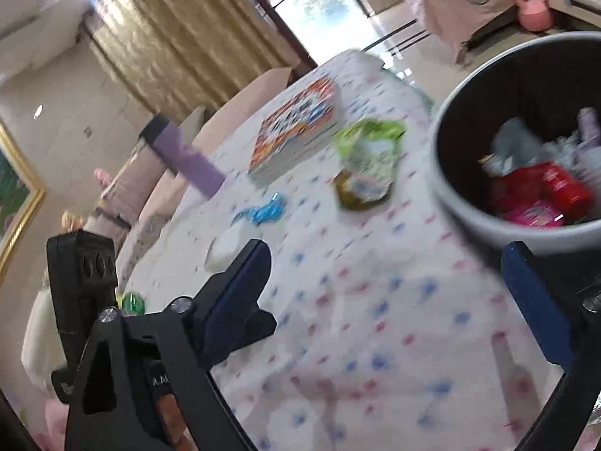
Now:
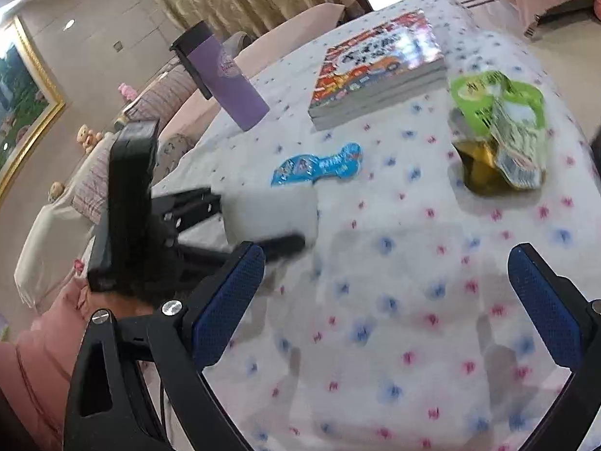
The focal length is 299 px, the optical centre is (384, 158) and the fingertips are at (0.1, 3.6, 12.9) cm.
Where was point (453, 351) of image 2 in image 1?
[336, 318]
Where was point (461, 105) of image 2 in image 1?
[340, 151]
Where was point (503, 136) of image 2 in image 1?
[357, 169]
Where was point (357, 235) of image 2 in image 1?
[282, 256]
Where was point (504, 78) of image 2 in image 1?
[369, 123]
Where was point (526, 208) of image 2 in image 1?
[381, 213]
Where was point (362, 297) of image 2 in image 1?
[285, 295]
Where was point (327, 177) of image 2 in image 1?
[264, 221]
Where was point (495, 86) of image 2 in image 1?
[358, 132]
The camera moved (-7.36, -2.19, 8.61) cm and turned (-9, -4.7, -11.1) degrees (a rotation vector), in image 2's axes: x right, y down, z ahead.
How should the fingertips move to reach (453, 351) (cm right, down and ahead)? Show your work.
In image 1: (336, 318)
Lens distortion: too large to triangulate
Estimated depth ≈ 12.8 cm
Right of the camera ≈ 3.6 cm
Down from the camera ≈ 10.0 cm
Offset = (right, down, depth) − fingertips = (3.6, 10.0, 12.8) − (0.1, 3.6, 12.9) = (3.5, 6.4, -0.1) cm
Between the fingers? no
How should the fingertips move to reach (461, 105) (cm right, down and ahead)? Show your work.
In image 1: (340, 151)
Lens distortion: small
Without the rotation = (340, 151) rotated by (9, 4.7, 11.1) degrees = (371, 98)
Parallax in x = 371 − 461 = -90 px
Pixels from centre = 371 − 384 = -13 px
Depth = (focal length × move right − pixels from centre × move ahead) ÷ parallax = (299 × (-7.36) − (-13) × 8.61) ÷ (-90) = (-2200.64 − (-111.93)) ÷ (-90) = -2088.71 ÷ (-90) = 23.2 cm
Right of the camera ≈ 6.2 cm
Down from the camera ≈ -4.3 cm
Offset = (right, down, depth) − fingertips = (6.2, -4.3, 23.2) − (0.1, 3.6, 12.9) = (6.1, -7.9, 10.3) cm
Between the fingers? no
